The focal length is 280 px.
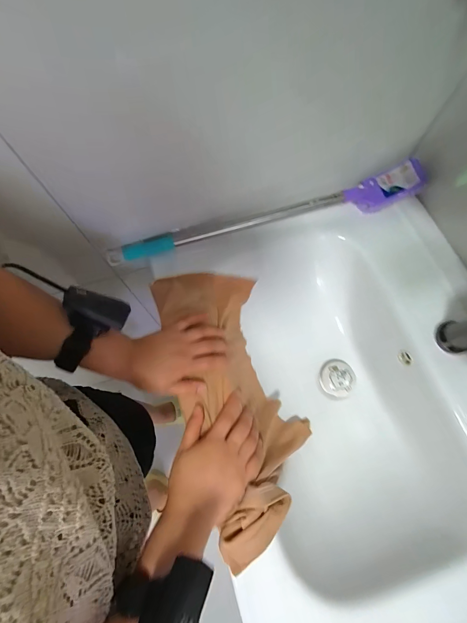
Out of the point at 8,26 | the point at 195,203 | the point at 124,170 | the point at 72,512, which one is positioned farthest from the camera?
the point at 195,203

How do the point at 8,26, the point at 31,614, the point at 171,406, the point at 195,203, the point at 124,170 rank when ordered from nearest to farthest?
the point at 31,614 < the point at 8,26 < the point at 124,170 < the point at 195,203 < the point at 171,406

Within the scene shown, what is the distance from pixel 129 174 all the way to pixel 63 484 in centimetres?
43.4

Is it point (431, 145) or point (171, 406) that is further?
point (171, 406)

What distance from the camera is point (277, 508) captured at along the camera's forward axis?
35.0 cm

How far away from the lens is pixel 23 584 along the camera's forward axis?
0.15m

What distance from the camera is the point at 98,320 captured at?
33.2 cm

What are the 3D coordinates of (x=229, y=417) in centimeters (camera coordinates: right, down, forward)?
(-0.6, 14.3, 37.7)

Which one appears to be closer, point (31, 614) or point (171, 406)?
point (31, 614)

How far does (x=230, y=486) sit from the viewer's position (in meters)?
0.34

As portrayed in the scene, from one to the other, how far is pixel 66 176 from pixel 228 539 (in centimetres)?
55.7

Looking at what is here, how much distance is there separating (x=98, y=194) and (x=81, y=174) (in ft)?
0.14

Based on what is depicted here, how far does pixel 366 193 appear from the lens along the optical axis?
1.584 feet

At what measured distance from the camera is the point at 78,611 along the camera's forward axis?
20.2 cm

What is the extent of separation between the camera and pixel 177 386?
0.39 meters

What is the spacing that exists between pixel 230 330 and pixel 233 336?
0.041ft

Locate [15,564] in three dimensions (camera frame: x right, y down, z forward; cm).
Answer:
(-11.4, 13.2, 14.6)

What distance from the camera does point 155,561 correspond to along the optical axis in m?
0.27

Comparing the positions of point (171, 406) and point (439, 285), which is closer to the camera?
point (439, 285)

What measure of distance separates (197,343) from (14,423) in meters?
0.25

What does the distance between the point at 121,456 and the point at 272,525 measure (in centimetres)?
20.1

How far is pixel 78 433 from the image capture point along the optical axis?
25.0cm

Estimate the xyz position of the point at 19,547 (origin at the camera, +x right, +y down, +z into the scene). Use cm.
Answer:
(-11.5, 12.7, 15.0)
